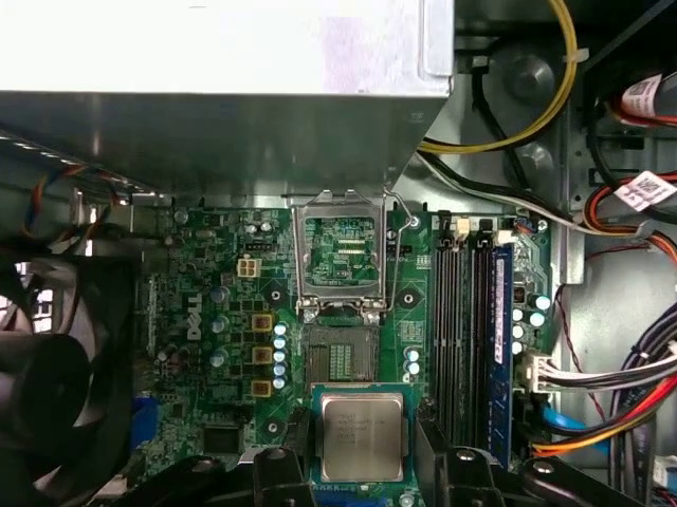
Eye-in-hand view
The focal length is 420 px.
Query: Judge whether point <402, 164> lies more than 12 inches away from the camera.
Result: no
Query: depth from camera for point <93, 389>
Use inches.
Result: Estimated at 6.8 inches.
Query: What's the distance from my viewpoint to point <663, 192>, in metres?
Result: 0.159 metres.
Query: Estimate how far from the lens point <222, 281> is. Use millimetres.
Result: Somewhere near 236 millimetres.
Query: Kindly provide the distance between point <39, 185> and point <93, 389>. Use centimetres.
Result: My estimate is 8.5 centimetres.
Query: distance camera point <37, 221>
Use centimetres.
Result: 16.4 centimetres from the camera.
